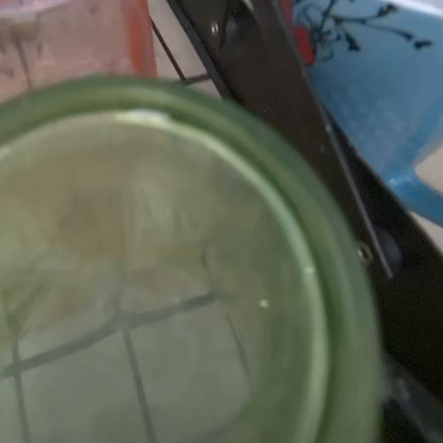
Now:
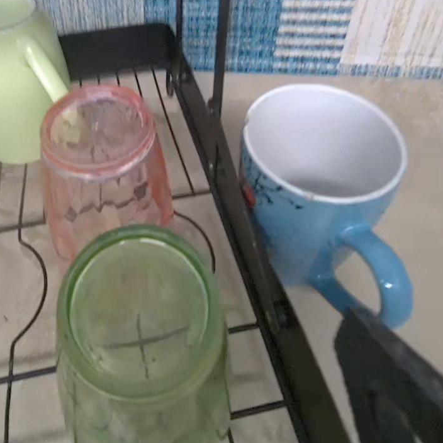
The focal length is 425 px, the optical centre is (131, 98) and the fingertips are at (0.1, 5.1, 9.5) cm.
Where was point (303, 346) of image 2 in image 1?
out of view
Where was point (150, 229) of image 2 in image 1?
[128, 87]
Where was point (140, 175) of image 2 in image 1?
[105, 6]
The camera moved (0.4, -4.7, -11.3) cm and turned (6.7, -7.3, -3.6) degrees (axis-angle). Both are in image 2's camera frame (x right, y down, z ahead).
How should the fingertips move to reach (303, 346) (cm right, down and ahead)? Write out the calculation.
In image 1: out of view, so can't triangulate
Depth: about 19.7 cm
Right of the camera: about 8.0 cm
Down from the camera: about 10.7 cm
Offset = (right, down, depth) - fingertips = (8.0, 10.7, 19.7) - (0.1, 5.1, 9.5) = (7.9, 5.6, 10.2) cm
Between the fingers? no
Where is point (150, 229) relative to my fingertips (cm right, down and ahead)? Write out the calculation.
In image 1: (128, 87)
Lens distortion: small, but non-square pixels can throw off triangulation
Depth: about 18.2 cm
Right of the camera: about 0.8 cm
Down from the camera: about 5.2 cm
Offset = (right, down, depth) - fingertips = (0.8, 5.2, 18.2) - (0.1, 5.1, 9.5) = (0.7, 0.1, 8.7) cm
Between the fingers? no
